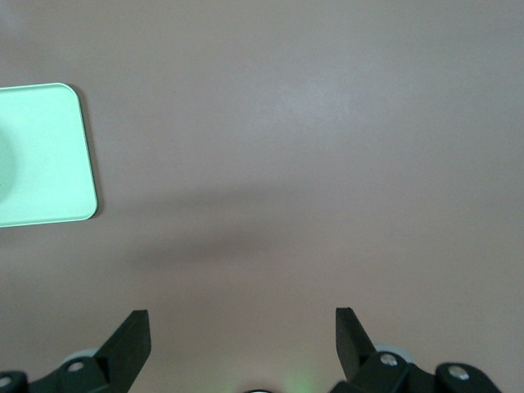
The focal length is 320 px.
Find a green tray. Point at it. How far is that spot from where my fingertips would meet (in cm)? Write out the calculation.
Where the fingertips would meet: pixel (243, 313), depth ~ 16.4 cm
Green tray: pixel (46, 175), depth ~ 62.5 cm
Forward = object depth - fingertip depth = 62.5 - 16.4 = 46.1 cm
Right of the fingertips ~ -42.3 cm
Down from the fingertips ~ -10.4 cm
Distance = sqrt(forward**2 + right**2 + down**2) = sqrt(46.1**2 + (-42.3)**2 + (-10.4)**2) = 63.4 cm
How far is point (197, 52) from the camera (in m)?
0.580
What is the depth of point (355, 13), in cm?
56.3
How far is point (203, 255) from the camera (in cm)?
65.0
